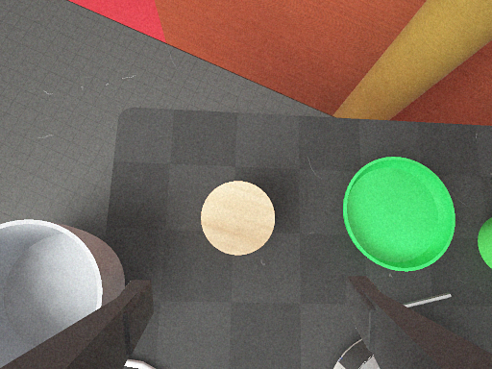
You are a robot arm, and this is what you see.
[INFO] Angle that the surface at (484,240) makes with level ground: 80 degrees
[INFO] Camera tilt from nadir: 12 degrees
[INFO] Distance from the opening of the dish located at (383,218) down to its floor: 1.0cm
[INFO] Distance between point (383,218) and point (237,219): 10.8cm
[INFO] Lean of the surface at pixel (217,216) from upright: 90 degrees
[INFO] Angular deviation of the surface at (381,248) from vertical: 90 degrees
